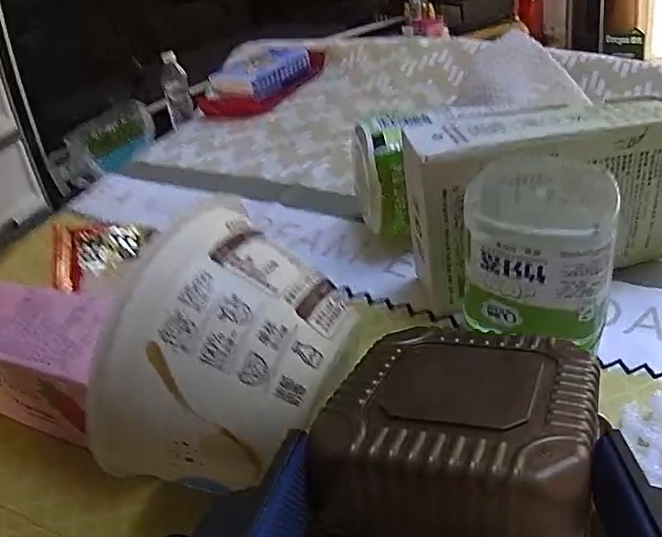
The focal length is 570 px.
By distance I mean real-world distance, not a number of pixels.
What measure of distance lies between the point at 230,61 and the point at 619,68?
0.371 m

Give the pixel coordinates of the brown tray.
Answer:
[454,442]

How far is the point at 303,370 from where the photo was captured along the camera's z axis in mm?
137

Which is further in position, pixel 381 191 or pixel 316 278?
pixel 381 191

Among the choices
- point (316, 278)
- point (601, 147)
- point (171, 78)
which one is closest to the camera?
point (316, 278)

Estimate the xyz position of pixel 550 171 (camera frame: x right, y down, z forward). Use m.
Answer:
(0.069, -0.032, 0.169)

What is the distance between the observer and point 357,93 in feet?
1.457

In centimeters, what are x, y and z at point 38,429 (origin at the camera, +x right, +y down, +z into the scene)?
(-13.1, 6.6, 21.6)

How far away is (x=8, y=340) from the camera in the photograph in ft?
0.621

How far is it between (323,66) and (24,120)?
1.155 metres

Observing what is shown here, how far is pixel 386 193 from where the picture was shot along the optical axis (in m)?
0.241

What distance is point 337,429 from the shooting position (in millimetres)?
108

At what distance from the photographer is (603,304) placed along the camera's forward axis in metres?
0.160

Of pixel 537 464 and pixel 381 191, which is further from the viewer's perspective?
pixel 381 191

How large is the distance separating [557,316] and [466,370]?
0.053m

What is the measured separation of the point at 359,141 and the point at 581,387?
0.566 ft

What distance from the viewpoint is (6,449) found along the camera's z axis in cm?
21.0

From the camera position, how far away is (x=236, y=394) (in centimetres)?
13.2
